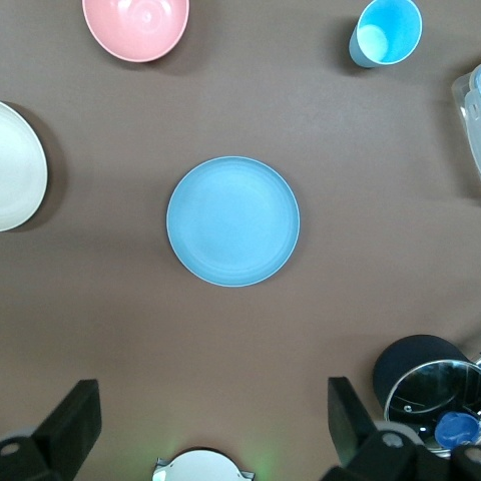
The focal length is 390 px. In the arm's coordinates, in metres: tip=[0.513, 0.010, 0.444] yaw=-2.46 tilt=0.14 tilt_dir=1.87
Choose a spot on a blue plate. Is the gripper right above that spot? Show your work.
Blue plate: at (232, 210)
Spot straight below the gripper: (245, 210)
Error right in the image ≈ -0.019 m
Error up in the image ≈ 0.000 m
Image right, in the arm's axes = (cos(yaw), sin(yaw)) = (cos(-2.46), sin(-2.46)) = (-0.777, -0.630)
Image up, in the arm's axes = (-sin(yaw), cos(yaw)) = (0.630, -0.777)
Move = error right × image right + error up × image up = -0.019 × (-0.777, -0.630) + 0.000 × (0.630, -0.777) = (0.015, 0.012) m
Target = tip + move = (0.513, 0.010) + (0.015, 0.012) = (0.528, 0.022) m
Distance to move = √(0.015² + 0.012²) = 0.019 m
Lined up (within 0.02 m)? 0.019 < 0.02, so yes
